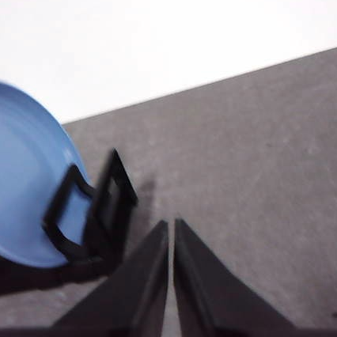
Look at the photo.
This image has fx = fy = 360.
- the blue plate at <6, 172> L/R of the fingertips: left
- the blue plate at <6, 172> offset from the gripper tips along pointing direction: 0.23 meters
